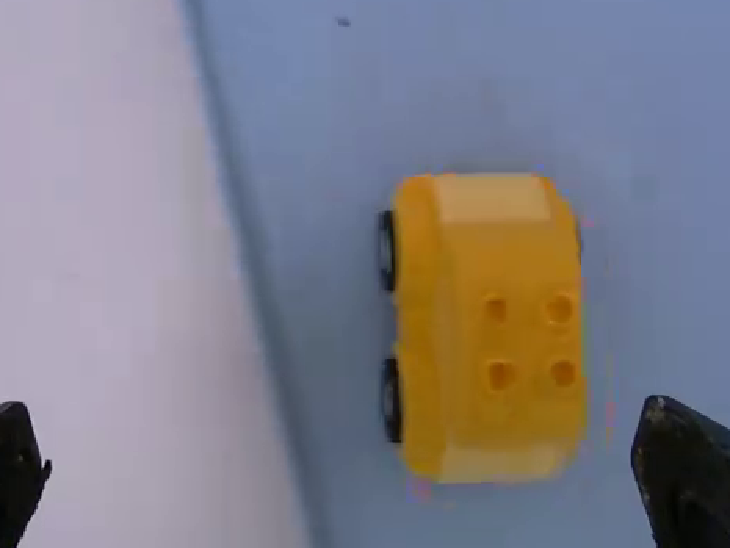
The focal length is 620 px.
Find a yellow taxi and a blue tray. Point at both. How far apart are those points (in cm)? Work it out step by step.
Yellow taxi: at (508, 345), depth ≈ 16.1 cm
Blue tray: at (707, 61), depth ≈ 23.4 cm
Difference in the image plane ≈ 13.4 cm
Depth difference = 23.4 - 16.1 = 7.3 cm
Straight-line distance = √(difference in the image plane² + depth difference²) = √(13.4² + 7.3²) = 15.3 cm
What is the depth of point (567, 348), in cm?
16.2
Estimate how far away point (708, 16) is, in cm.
23.5
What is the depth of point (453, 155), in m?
0.227
